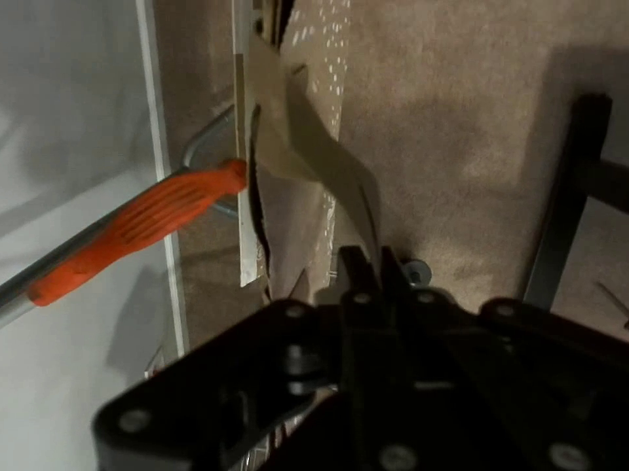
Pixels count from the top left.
- Which has the larger depth value, point (x=51, y=106) or point (x=607, y=40)?
- Of point (x=51, y=106) and point (x=607, y=40), the more distant from the viewpoint is point (x=607, y=40).
- Of the two, point (x=441, y=330) and point (x=451, y=182), which one is farther back?
- Comparing how far point (x=441, y=330) and point (x=451, y=182) are from the camera, the farther is point (x=451, y=182).
- nearer the camera? point (x=206, y=329) or point (x=458, y=63)
- Of point (x=206, y=329) and point (x=458, y=63), the shallower in depth is point (x=458, y=63).
- What is the distance between the camera and point (x=570, y=47)?
- The depth of point (x=570, y=47) is 122 centimeters.
- how far is it point (x=441, y=330) to point (x=51, y=106)
- Measured point to point, point (x=441, y=330) and point (x=51, y=106) are 85 centimeters apart.
